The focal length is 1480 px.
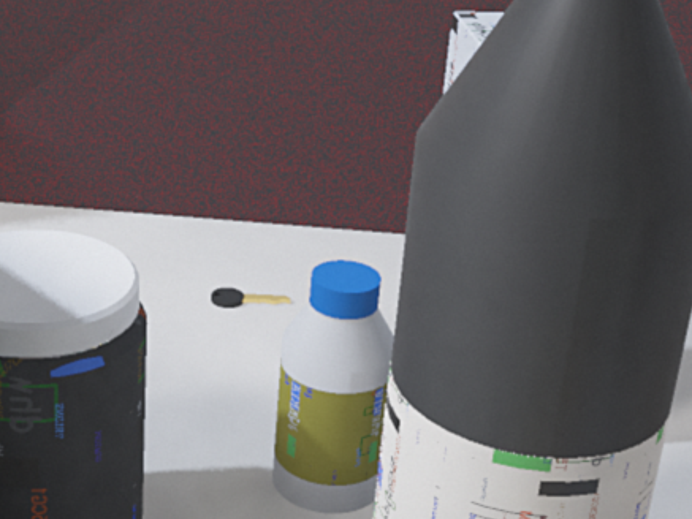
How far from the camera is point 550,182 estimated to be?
0.399 meters

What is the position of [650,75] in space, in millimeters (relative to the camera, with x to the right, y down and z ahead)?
(82, -50, 404)

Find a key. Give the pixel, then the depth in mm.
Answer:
(241,298), 818 mm

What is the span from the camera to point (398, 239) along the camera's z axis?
0.908 meters

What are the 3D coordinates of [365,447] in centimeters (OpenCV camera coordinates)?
(0.8, 8.1, 64.6)

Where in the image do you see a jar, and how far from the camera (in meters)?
[59, 409], 0.545 meters

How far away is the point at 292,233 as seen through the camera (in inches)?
35.60

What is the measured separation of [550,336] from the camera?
0.415 meters

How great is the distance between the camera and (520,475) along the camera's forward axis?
1.433 ft

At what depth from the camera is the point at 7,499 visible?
1.838 ft

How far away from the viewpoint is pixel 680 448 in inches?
28.67

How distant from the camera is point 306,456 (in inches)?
25.43

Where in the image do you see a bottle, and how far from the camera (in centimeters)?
[543,303], 41.1 centimeters
